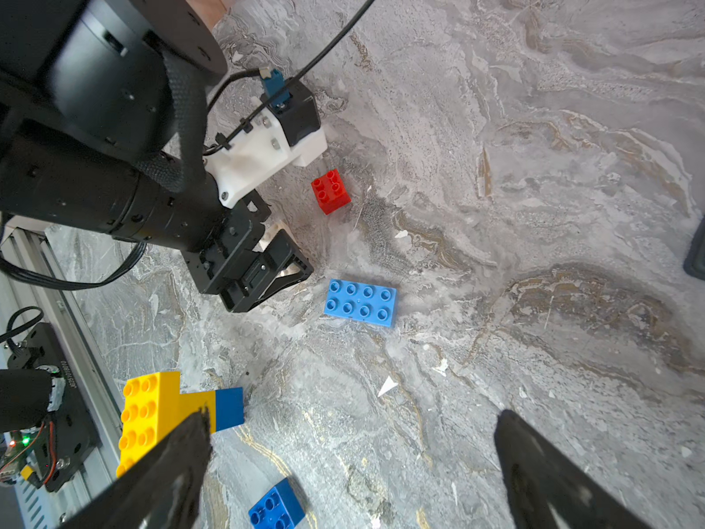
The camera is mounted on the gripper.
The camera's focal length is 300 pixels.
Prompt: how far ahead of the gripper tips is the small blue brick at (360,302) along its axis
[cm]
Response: Still 16.5 cm.

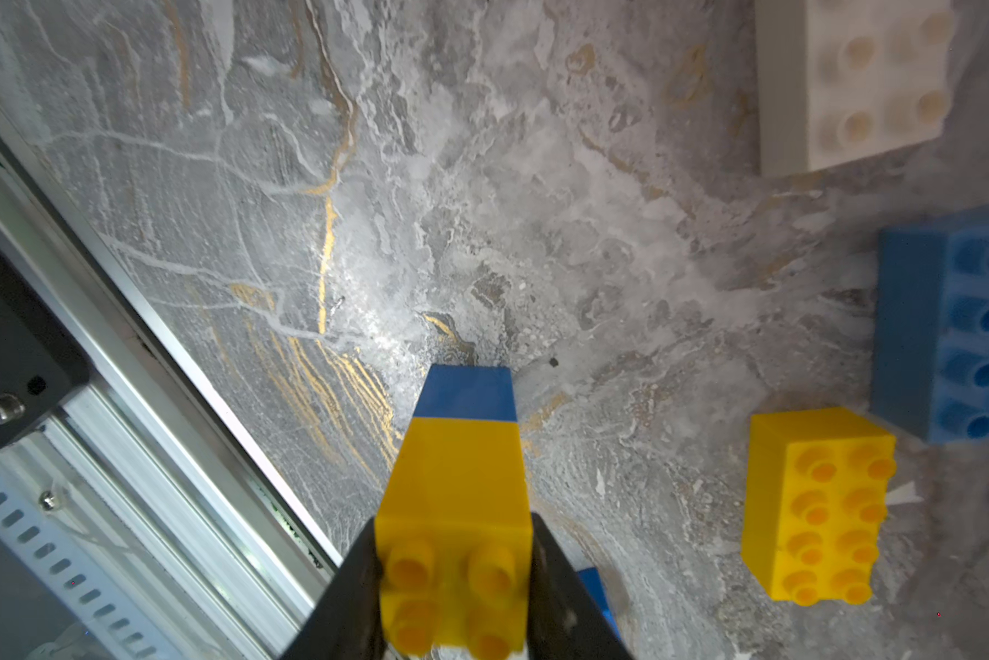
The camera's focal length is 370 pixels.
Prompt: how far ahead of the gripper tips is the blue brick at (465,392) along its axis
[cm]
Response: Still 4.2 cm.

